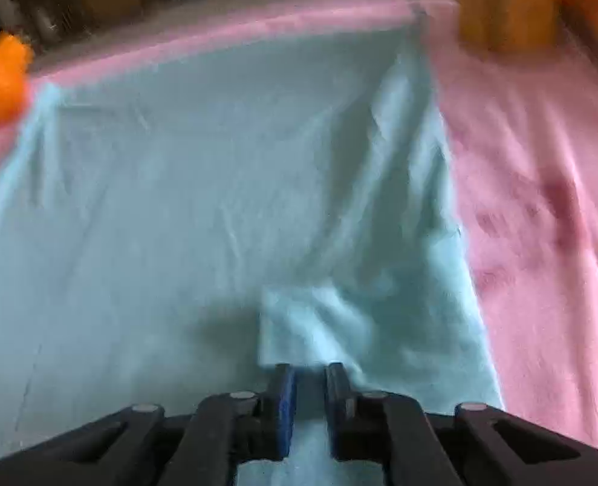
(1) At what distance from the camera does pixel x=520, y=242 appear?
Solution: 193 mm
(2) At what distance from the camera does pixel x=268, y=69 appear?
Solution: 354 mm
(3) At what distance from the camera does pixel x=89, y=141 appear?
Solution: 339 mm
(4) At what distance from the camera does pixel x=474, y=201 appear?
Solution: 216 mm
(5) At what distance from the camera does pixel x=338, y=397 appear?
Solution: 102 mm
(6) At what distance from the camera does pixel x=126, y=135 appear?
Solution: 330 mm
